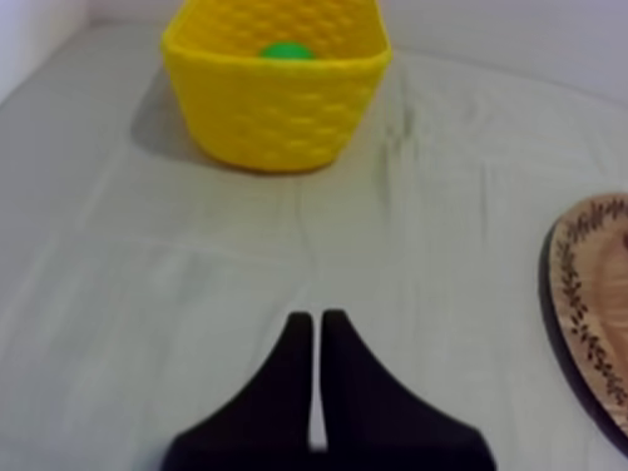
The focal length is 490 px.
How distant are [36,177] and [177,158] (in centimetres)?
14.3

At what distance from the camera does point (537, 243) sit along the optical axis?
408mm

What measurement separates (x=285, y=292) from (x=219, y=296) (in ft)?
0.15

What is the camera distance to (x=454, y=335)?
1.092ft

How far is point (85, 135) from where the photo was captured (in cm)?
46.1

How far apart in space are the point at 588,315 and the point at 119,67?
59.6 centimetres

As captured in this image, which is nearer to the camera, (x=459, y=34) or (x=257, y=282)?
(x=257, y=282)

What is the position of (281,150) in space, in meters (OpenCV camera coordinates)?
(-0.028, -0.072, 0.409)

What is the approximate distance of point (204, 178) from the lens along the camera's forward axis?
43.0cm

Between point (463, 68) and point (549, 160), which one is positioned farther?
point (463, 68)

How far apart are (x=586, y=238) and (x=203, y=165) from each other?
367 mm

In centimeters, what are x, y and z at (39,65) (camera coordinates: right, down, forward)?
(-37.1, -23.1, 55.1)

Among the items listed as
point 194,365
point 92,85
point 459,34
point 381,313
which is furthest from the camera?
point 459,34

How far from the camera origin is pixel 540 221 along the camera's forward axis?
0.43 metres

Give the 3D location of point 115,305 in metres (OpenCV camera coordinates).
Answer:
(-0.142, 0.050, 0.325)

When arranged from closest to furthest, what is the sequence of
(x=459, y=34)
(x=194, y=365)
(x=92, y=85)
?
(x=194, y=365) < (x=92, y=85) < (x=459, y=34)

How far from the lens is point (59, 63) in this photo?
22.45 inches

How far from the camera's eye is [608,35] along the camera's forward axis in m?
0.59

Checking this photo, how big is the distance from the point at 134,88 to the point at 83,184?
0.18 metres

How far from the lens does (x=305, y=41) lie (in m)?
0.54

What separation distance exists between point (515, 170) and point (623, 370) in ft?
0.82

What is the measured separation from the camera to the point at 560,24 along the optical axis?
1.957ft

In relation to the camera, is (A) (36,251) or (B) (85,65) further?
(B) (85,65)
